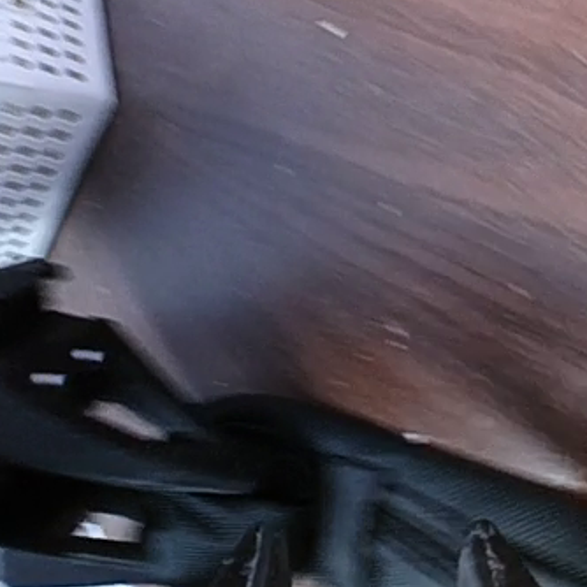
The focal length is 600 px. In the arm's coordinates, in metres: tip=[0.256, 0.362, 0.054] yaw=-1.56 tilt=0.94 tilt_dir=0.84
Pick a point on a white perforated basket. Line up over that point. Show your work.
White perforated basket: pixel (23, 85)
Going straight down, the gripper lands at: (502, 497)
Offset right in the image ≈ -0.207 m
Offset up in the image ≈ 0.149 m
Image right, in the arm's axes = (cos(yaw), sin(yaw)) = (cos(-1.56), sin(-1.56)) = (0.011, -1.000)
Image up, in the arm's axes = (-sin(yaw), cos(yaw)) = (1.000, 0.011)
Move = offset right × image right + offset up × image up = -0.207 × (0.011, -1.000) + 0.149 × (1.000, 0.011) = (0.147, 0.209) m
New position = tip + move = (0.256, 0.362) + (0.147, 0.209) = (0.403, 0.571) m
Length of the move = √(0.147² + 0.209²) = 0.256 m
Already lined up (within 0.02 m)? 0.256 ≥ 0.02, so no
